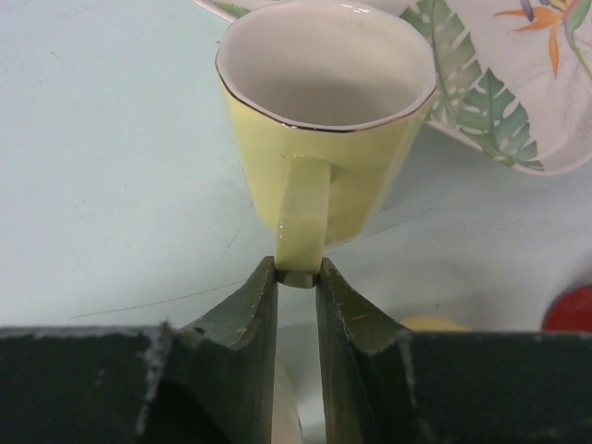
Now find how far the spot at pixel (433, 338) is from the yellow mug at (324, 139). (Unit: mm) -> 99 millimetres
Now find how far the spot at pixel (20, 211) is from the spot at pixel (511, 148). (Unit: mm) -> 335 millimetres
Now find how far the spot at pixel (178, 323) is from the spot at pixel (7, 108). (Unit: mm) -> 179 millimetres
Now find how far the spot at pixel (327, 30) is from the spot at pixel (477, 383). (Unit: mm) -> 162 millimetres
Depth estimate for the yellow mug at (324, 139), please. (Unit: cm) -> 12 centimetres
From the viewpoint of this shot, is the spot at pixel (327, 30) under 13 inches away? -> yep
